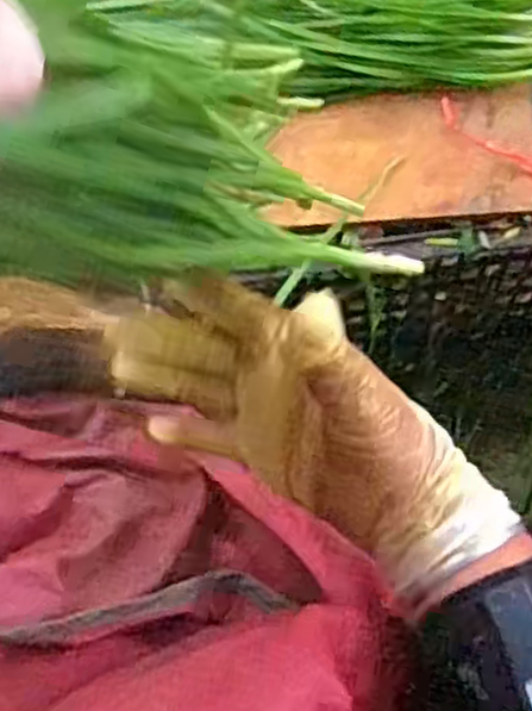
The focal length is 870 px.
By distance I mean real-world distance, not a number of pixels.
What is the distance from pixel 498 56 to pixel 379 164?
0.391 ft

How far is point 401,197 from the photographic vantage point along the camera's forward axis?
0.62m

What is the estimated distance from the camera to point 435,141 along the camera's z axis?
63.2cm

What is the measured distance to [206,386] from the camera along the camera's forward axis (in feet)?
1.36

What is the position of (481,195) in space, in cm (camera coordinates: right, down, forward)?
(15.6, -11.5, 61.5)

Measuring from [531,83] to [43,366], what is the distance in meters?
0.41

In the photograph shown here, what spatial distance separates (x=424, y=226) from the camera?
631 mm

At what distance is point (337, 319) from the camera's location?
0.32 m

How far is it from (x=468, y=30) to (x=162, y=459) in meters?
0.40

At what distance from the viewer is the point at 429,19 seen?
0.62 m

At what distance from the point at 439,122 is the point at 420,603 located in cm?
39.7

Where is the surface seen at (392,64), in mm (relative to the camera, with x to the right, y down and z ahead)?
(93, -213, 630)

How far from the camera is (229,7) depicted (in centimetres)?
63.7

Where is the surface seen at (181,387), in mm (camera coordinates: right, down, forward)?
(-39, 15, 416)

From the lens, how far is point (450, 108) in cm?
63.4

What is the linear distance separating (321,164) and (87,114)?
0.41 meters

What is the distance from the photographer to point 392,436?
34.4 centimetres
